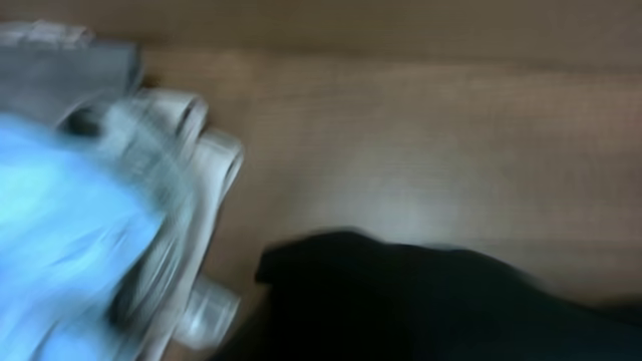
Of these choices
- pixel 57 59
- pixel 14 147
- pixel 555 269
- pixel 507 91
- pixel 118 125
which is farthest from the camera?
pixel 507 91

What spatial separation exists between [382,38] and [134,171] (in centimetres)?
20.8

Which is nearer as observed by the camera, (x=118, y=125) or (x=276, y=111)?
(x=118, y=125)

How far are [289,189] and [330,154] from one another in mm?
45

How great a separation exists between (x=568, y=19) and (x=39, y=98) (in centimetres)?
34.5

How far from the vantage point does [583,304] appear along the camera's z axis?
256 millimetres

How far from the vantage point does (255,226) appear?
0.263 m

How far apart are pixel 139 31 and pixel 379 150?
0.226 metres

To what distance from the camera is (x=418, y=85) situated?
29.6 cm

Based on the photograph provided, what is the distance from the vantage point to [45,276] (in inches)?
5.70

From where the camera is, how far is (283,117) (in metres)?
0.285

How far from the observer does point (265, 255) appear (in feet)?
0.842

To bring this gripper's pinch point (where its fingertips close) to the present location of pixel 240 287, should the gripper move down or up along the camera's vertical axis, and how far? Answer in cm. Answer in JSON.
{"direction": "down", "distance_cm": 4.9}

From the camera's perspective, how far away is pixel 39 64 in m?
0.205

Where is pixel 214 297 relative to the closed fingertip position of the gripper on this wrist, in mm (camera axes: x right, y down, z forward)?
(-81, 55, 152)

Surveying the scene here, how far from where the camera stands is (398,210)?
0.884 feet

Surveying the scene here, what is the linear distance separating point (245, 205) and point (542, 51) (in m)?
0.283

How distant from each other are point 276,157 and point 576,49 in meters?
0.267

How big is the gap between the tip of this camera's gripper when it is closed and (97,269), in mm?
121

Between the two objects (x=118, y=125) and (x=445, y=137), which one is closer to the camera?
(x=118, y=125)

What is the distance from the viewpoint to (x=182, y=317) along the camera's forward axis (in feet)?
0.785

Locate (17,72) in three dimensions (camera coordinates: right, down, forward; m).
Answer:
(-0.181, -0.065, 0.193)

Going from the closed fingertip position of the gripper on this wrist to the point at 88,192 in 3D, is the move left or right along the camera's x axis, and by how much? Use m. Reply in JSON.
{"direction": "left", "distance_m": 0.111}

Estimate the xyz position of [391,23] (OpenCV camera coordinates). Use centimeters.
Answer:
(5.3, -12.0, 24.8)

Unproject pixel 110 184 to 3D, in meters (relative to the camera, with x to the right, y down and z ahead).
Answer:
(-0.106, 0.001, 0.162)

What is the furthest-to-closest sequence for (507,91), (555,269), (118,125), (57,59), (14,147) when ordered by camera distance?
(507,91)
(555,269)
(57,59)
(118,125)
(14,147)

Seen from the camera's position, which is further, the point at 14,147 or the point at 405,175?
the point at 405,175
